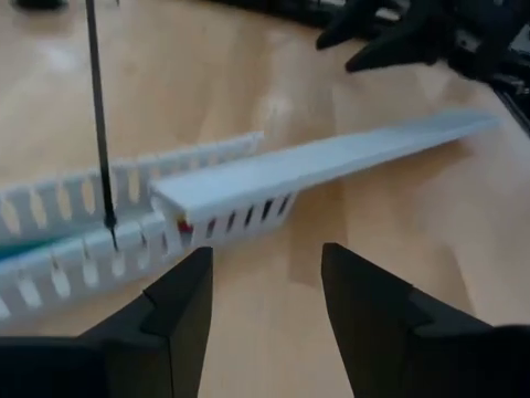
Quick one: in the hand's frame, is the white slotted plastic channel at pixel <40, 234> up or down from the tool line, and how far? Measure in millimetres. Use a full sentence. The gripper's vertical error to the white slotted plastic channel at pixel <40, 234>, expressed in its own frame, is 36 millimetres down.
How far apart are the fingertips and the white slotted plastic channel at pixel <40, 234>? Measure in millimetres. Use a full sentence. The separation between the fingertips and the white slotted plastic channel at pixel <40, 234> measures 162 millimetres.
